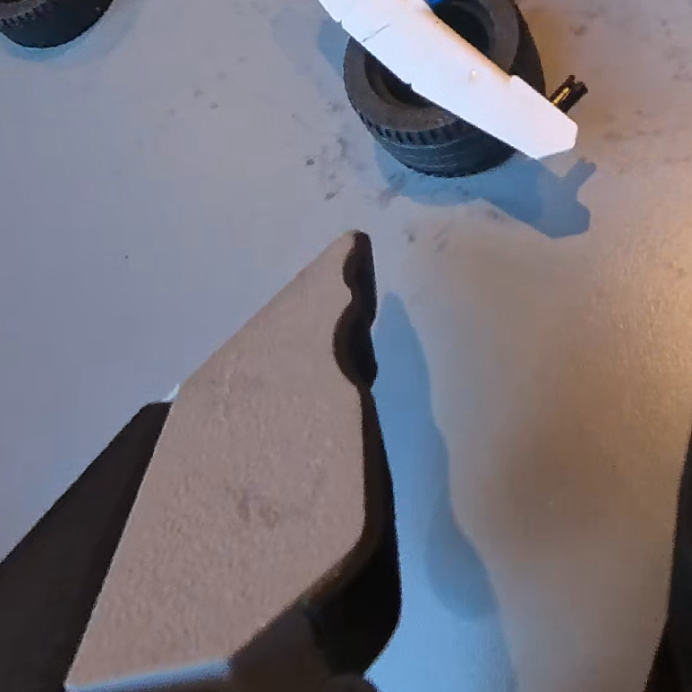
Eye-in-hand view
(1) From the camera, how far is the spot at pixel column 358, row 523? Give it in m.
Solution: around 0.078 meters
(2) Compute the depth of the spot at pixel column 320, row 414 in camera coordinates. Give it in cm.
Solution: around 9.4 centimeters
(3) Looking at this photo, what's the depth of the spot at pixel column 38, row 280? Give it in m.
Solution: around 0.224 meters
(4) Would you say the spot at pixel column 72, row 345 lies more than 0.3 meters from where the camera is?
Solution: no
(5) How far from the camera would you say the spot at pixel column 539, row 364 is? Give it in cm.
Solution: around 15.1 centimeters
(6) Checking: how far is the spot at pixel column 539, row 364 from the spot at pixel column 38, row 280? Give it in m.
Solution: around 0.142 meters
